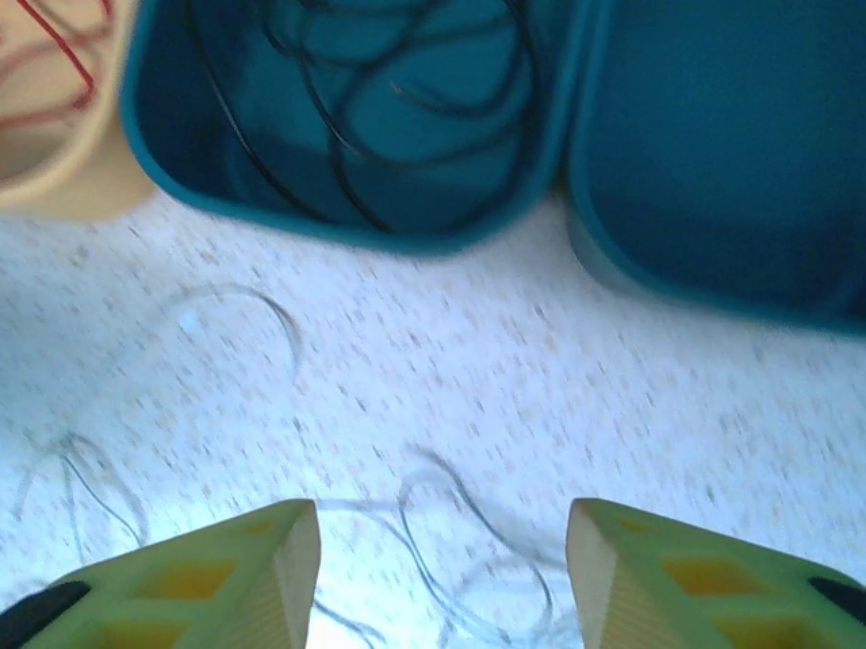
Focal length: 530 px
[request] does the gripper's pointing line pass within 24 millimetres of the teal bin at column 393, row 125
(A) No
(B) Yes
[reply] A
[request] How far should the end effector advance along its axis to be level with the teal bin at column 393, row 125?
(A) 88 millimetres
(B) 58 millimetres
(C) 204 millimetres
(D) 134 millimetres
[reply] C
[request] Work out how far the gripper fingertips are from the yellow tub at column 68, row 161.
(A) 47 millimetres
(B) 193 millimetres
(C) 95 millimetres
[reply] B
